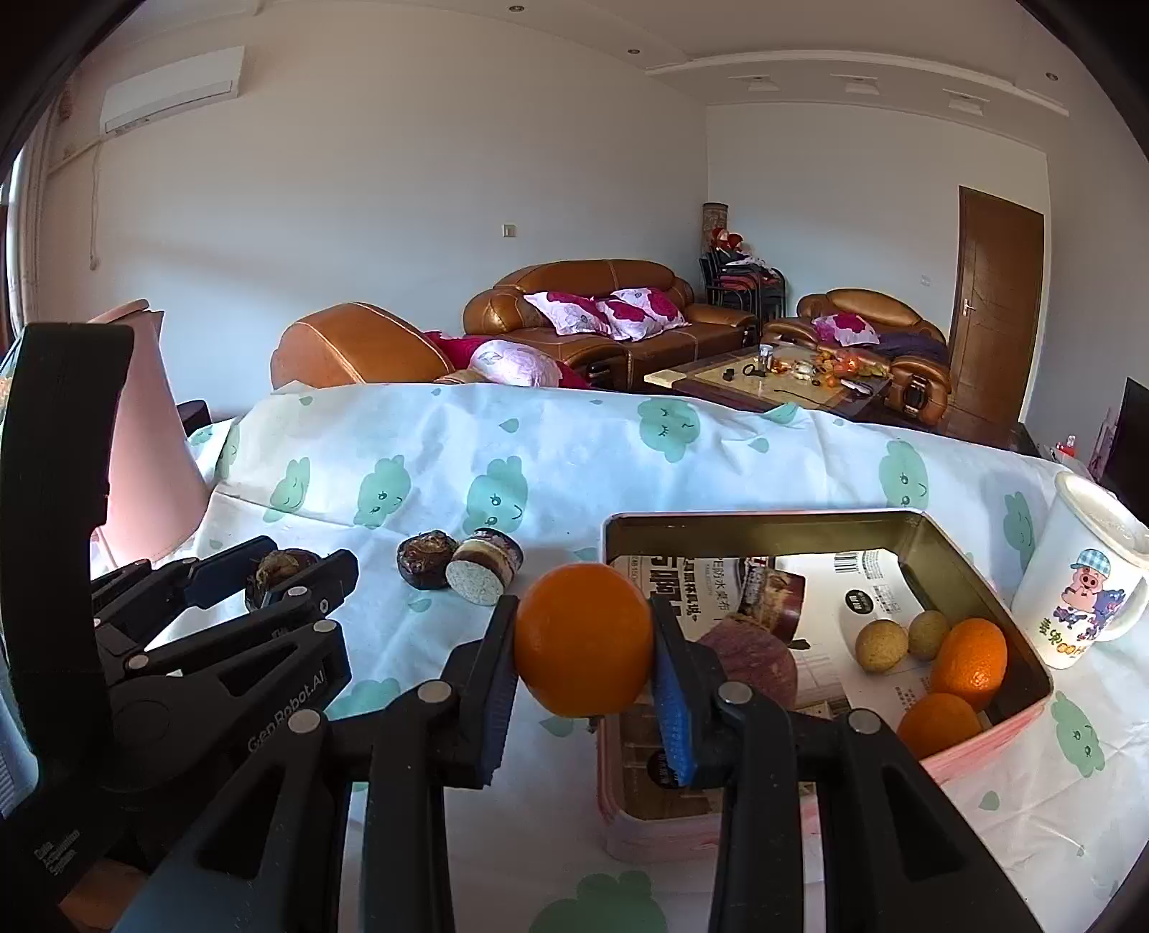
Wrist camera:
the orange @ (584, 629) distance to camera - 3.7 inches
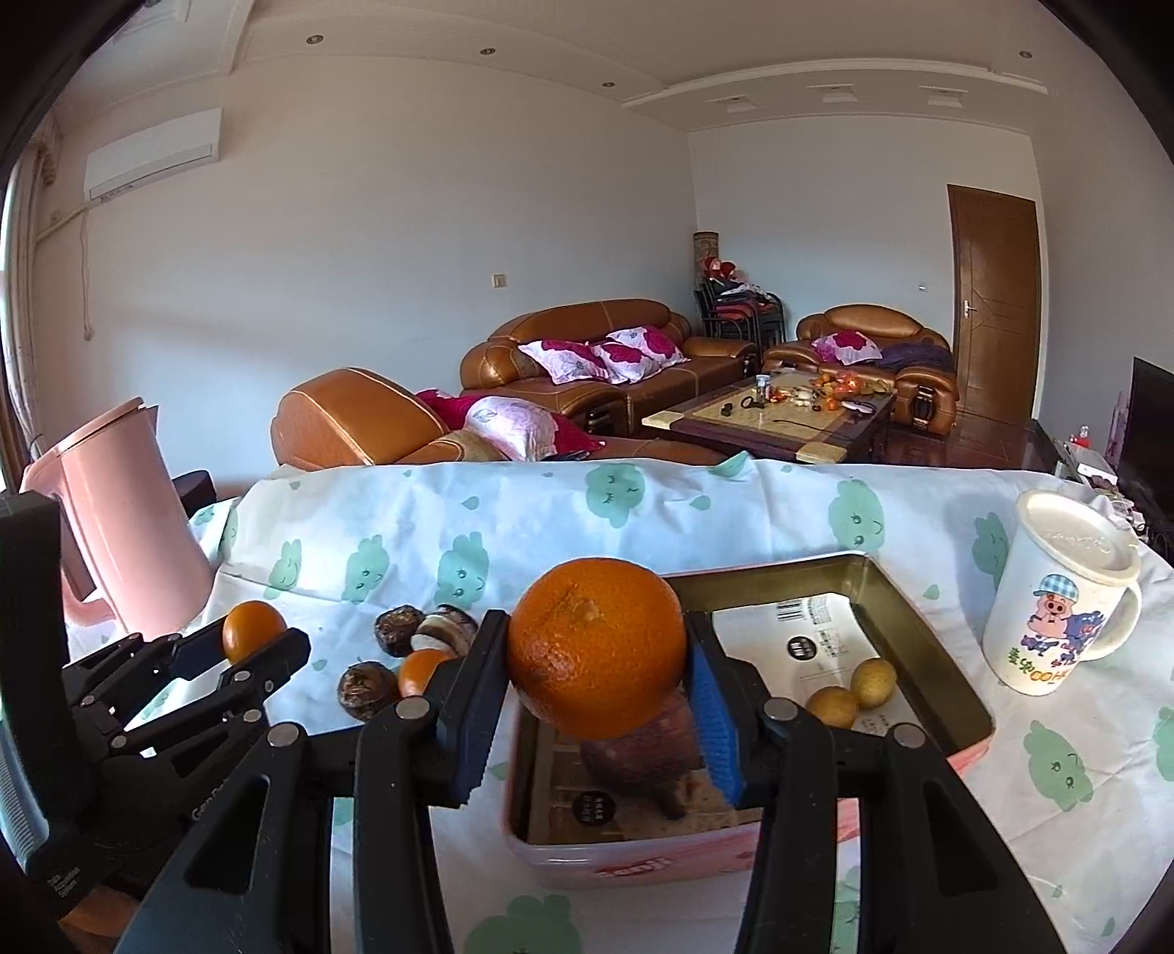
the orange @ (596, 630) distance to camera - 3.9 inches
